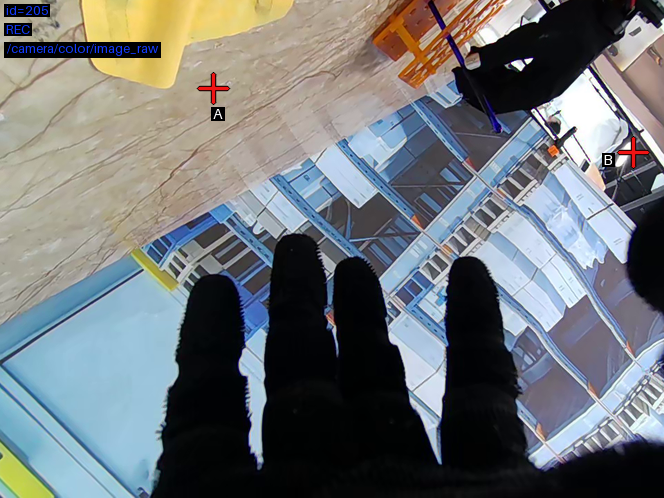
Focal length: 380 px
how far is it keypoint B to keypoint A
214.5 inches
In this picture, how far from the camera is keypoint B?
162.8 inches
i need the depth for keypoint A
11.6 inches
